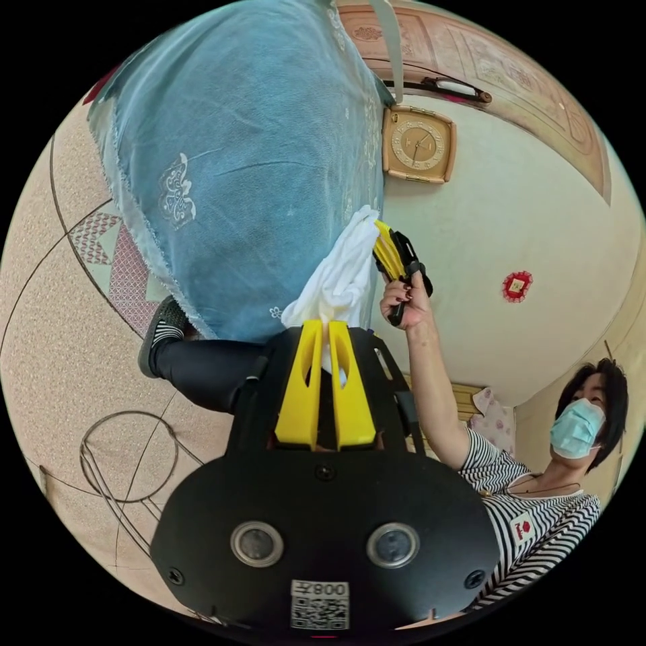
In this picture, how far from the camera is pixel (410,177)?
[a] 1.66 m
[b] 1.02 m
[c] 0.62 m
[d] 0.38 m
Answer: b
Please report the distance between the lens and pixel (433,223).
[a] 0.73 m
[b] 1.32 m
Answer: b
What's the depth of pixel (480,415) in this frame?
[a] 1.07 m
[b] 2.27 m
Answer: b
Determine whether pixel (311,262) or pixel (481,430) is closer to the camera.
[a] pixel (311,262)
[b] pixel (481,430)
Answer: a
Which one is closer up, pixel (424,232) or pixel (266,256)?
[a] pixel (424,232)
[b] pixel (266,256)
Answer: b
